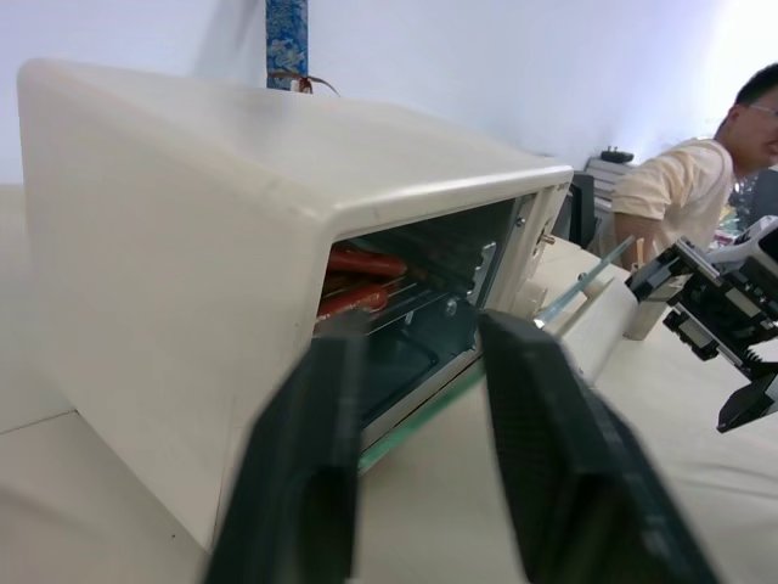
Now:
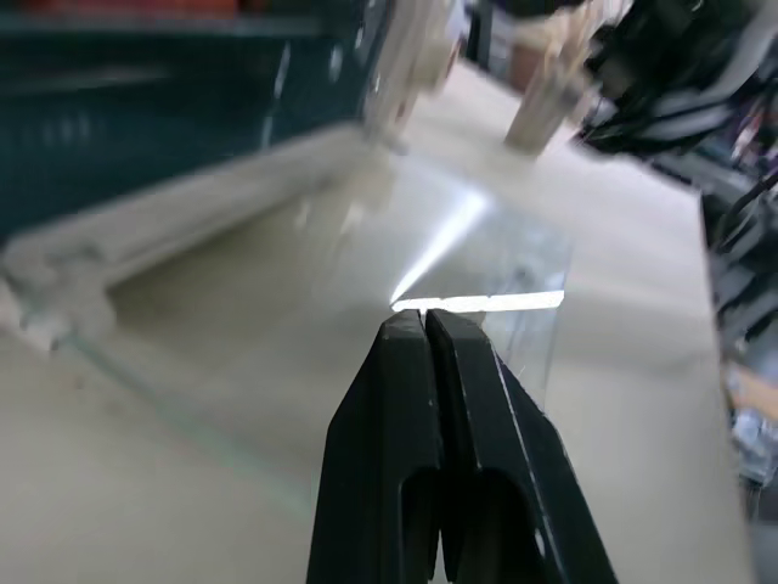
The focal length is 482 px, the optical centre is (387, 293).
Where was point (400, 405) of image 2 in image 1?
on the gripper
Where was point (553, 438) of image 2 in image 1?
on the gripper
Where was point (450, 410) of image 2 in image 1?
on the gripper
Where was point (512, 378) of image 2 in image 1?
on the gripper
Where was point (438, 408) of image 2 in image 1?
on the gripper
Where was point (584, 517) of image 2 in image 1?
on the gripper
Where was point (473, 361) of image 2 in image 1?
on the gripper
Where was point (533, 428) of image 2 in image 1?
on the gripper
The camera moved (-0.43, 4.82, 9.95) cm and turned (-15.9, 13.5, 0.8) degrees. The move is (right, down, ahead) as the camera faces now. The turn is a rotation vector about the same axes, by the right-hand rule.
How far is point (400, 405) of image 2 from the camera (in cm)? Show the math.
Same point in image 1: it moves with the camera, so can't triangulate
Depth by eye ≈ 6.4 cm
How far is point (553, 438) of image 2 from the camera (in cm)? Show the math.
Same point in image 1: it moves with the camera, so can't triangulate
Depth by eye ≈ 6.3 cm
